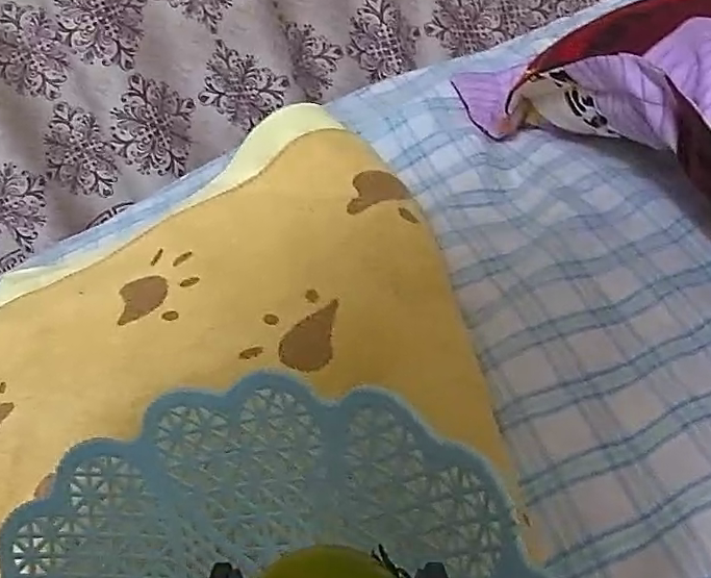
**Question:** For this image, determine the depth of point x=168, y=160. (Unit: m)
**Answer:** 0.776 m

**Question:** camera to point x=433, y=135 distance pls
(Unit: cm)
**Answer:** 43.6 cm

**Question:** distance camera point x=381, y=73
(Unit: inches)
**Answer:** 31.9 in

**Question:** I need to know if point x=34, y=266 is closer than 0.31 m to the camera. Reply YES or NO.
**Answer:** NO

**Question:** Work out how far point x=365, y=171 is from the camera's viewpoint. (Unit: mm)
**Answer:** 397 mm

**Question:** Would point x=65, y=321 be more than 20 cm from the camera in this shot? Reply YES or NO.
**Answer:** YES

